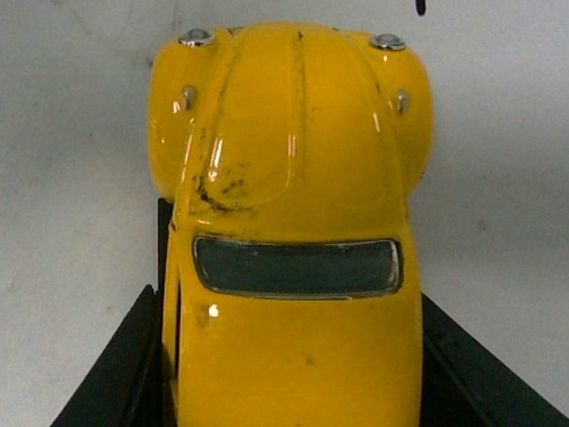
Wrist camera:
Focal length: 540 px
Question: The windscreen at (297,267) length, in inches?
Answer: Approximately 1.2 inches.

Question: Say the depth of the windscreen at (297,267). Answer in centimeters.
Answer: Approximately 7.6 centimeters.

